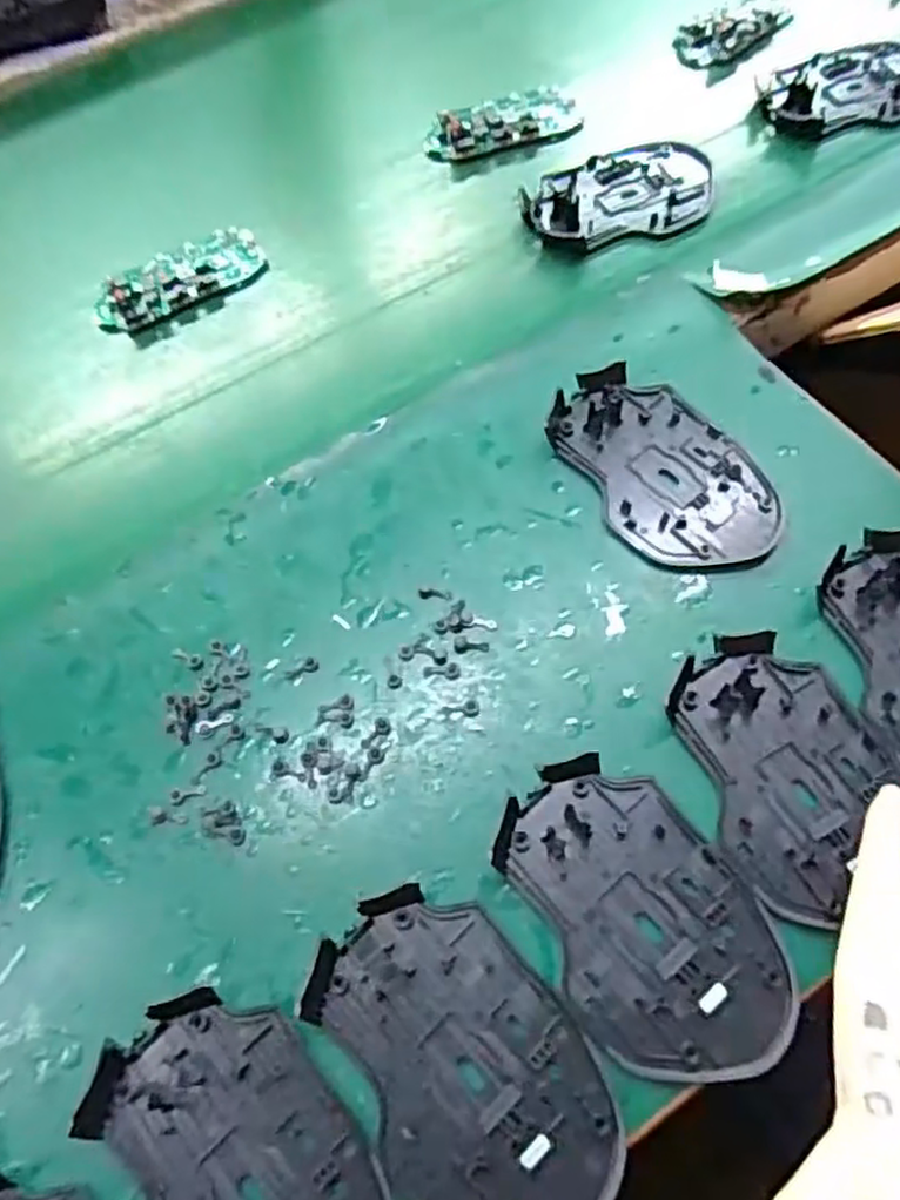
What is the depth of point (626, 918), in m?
0.292
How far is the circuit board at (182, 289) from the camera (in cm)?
46.9
